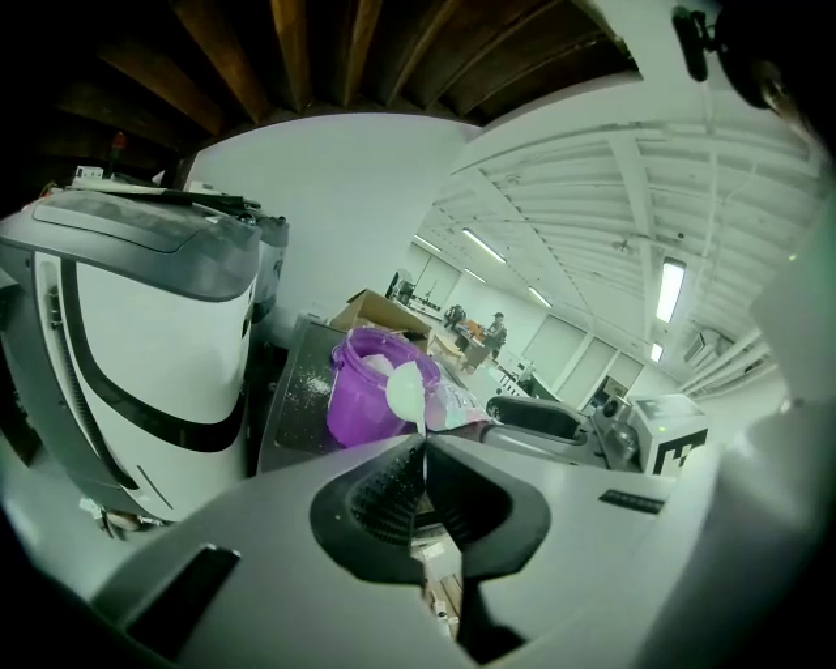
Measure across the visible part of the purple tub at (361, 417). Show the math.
Physical size ~ 21.4 cm
Edge pixels: (335, 438), (402, 341)
Size in the image = sqrt((402 - 335)**2 + (438 - 341)**2) = 118 px
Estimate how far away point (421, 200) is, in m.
1.451
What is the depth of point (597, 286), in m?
2.571
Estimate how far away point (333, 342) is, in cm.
57.7
